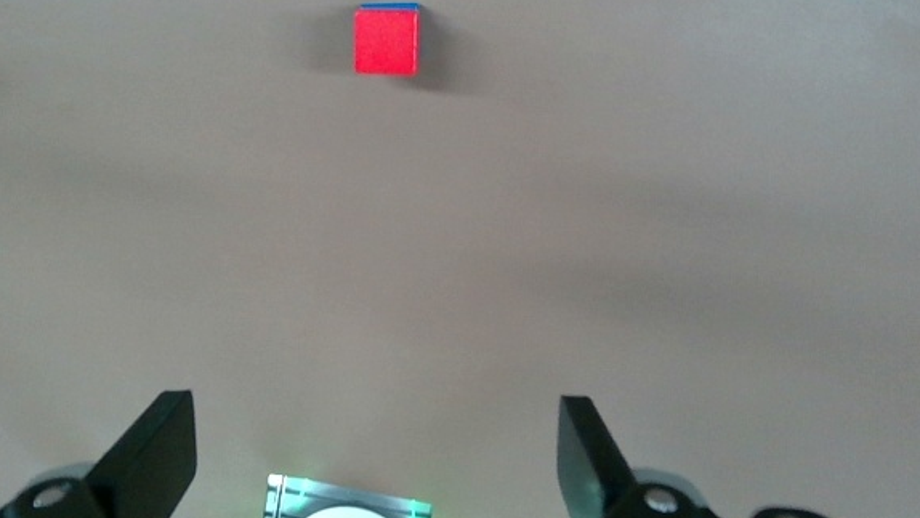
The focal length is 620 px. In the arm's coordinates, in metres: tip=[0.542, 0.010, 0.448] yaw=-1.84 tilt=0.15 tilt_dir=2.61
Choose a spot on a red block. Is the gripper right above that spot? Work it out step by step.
Red block: pixel (385, 26)
Going straight down, the gripper lands at: (426, 124)
Error right in the picture ≈ -0.028 m
Error up in the picture ≈ 0.094 m
Picture right, in the arm's axes = (cos(yaw), sin(yaw)) = (cos(-1.84), sin(-1.84)) = (-0.266, -0.964)
Picture up, in the arm's axes = (-sin(yaw), cos(yaw)) = (0.964, -0.266)
Move = error right · picture right + error up · picture up = -0.028 · (-0.266, -0.964) + 0.094 · (0.964, -0.266) = (0.098, 0.002) m
Target = tip + move = (0.542, 0.010) + (0.098, 0.002) = (0.640, 0.012) m
Distance to move = √(0.098² + 0.002²) = 0.098 m
Lined up (within 0.02 m)? 0.098 ≥ 0.02, so no
